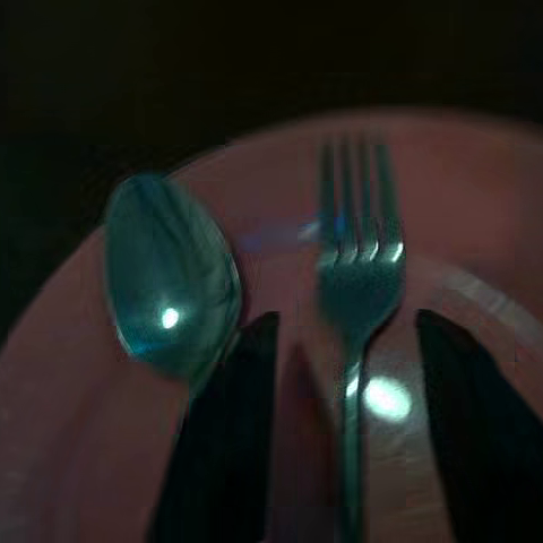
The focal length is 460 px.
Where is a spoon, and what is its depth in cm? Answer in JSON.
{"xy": [173, 279], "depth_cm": 12.2}
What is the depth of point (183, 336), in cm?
11.8
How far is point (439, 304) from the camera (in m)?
0.12
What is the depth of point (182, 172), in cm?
14.5
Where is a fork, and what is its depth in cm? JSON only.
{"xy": [361, 260], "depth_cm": 12.2}
